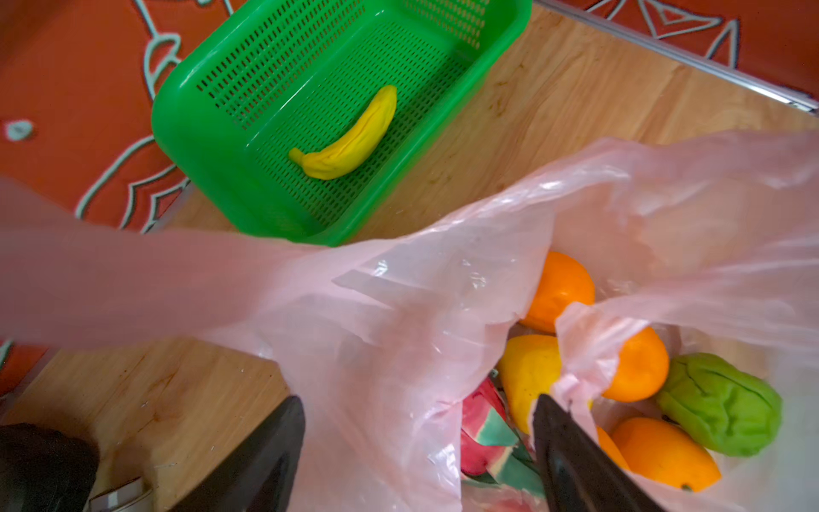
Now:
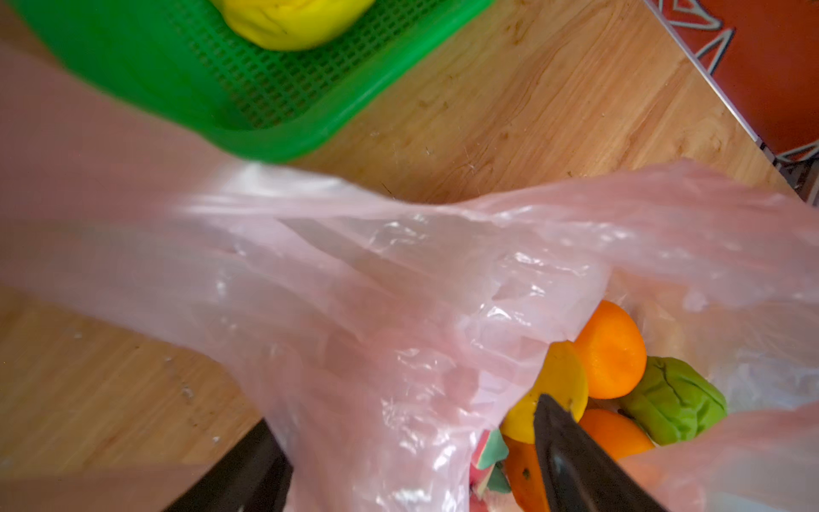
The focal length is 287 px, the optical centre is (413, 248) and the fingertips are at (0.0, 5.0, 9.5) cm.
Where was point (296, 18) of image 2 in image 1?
[340, 159]
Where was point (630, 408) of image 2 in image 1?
[662, 408]
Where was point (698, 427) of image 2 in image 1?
[730, 418]
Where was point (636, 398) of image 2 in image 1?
[661, 396]
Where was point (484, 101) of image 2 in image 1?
[479, 166]
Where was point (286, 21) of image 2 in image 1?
[334, 163]
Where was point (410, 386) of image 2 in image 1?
[403, 377]
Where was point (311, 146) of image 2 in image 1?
[352, 229]
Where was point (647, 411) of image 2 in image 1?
[672, 407]
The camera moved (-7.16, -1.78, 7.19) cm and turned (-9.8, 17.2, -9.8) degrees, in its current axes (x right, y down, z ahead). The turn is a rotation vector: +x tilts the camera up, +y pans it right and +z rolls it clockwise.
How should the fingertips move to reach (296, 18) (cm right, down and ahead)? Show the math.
In image 1: (340, 159)
Lens distortion: small, but non-square pixels can throw off triangulation
Depth: about 20.0 cm
Right of the camera: about -8.2 cm
Down from the camera: about -15.0 cm
Offset = (right, down, depth) - fingertips = (-8.2, -15.0, 20.0) - (0.0, 5.0, 9.5) = (-8.2, -20.0, 10.5) cm
Between the fingers? no
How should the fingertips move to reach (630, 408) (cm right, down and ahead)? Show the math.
In image 1: (662, 408)
Lens distortion: small
Without the rotation = (662, 408) rotated by (9.8, -17.2, 9.8) degrees = (509, 353)
Parallax in x = 509 - 630 = -121 px
Pixels from centre = 509 - 413 = 96 px
Depth = (focal length * move right - pixels from centre * move ahead) / parallax = (287 * (-7.16) - 96 * 7.19) / (-121) = (-2054.92 - 690.24) / (-121) = -2745.16 / (-121) = 22.7 cm
Right of the camera: about 17.3 cm
Down from the camera: about 11.9 cm
Offset = (right, down, depth) - fingertips = (17.3, 11.9, 22.7) - (0.0, 5.0, 9.5) = (17.3, 6.9, 13.2) cm
Between the fingers? no
